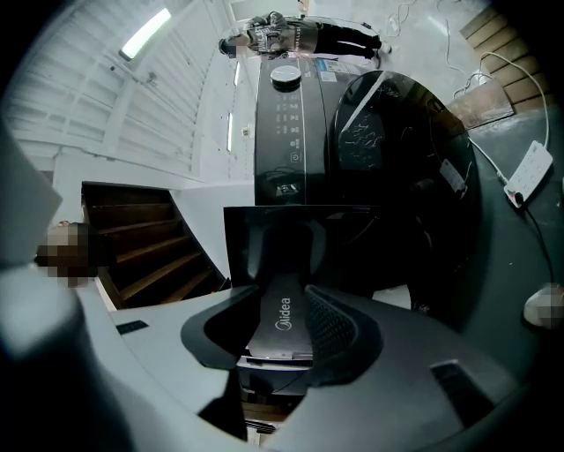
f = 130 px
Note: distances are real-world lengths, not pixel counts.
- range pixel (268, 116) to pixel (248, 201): 1.563 m.
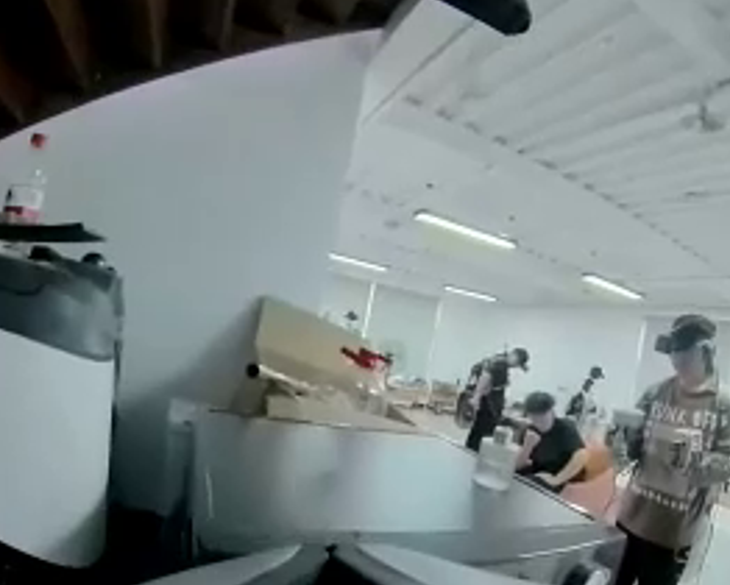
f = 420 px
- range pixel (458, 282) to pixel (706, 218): 2.684 m.
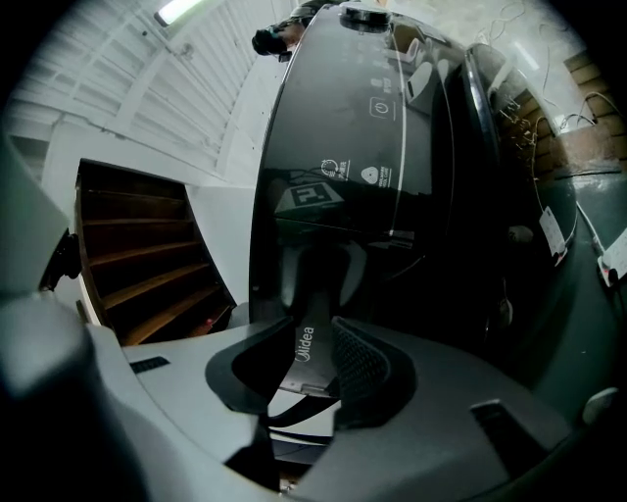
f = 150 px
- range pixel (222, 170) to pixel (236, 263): 1.621 m.
